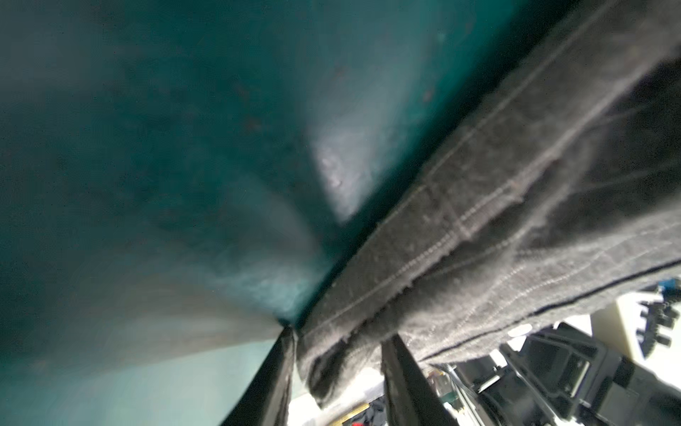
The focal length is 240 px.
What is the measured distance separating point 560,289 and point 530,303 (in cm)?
1.4

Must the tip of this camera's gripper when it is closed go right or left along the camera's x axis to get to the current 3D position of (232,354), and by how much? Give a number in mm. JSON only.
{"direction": "left", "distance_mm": 39}

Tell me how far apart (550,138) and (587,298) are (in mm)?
139

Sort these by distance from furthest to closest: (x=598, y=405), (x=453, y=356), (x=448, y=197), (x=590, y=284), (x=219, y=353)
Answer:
(x=598, y=405), (x=453, y=356), (x=590, y=284), (x=219, y=353), (x=448, y=197)

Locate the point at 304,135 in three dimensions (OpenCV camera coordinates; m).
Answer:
(-0.006, -0.012, 0.042)

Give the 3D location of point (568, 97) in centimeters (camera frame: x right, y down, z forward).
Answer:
(4.2, -1.9, 4.4)

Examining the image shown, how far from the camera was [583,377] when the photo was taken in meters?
0.205

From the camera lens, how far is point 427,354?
0.441ft

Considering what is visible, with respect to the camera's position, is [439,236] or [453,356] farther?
[453,356]

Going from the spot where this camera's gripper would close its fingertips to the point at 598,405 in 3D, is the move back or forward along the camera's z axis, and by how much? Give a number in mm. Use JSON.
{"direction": "forward", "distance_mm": 106}

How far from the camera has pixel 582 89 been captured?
43 mm

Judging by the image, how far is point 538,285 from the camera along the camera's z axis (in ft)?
0.335

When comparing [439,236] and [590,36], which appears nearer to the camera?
[590,36]

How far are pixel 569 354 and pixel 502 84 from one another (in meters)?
0.288

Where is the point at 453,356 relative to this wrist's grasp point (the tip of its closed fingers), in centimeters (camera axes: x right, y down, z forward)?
(7.4, 3.8, 5.8)

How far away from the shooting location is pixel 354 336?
0.088 m

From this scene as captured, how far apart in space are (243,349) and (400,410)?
0.194ft

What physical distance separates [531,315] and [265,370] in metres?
0.148

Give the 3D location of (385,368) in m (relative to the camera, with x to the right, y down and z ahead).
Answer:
(0.018, 0.057, 0.091)

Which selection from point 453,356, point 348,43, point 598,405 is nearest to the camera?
point 348,43

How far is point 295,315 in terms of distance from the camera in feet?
0.295

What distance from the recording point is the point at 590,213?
6.1 centimetres

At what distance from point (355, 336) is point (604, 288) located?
0.441ft

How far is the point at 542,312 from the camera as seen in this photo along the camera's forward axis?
0.448 ft

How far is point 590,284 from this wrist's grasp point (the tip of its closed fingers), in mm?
118

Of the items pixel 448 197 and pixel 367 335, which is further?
pixel 367 335

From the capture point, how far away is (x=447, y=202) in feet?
0.200
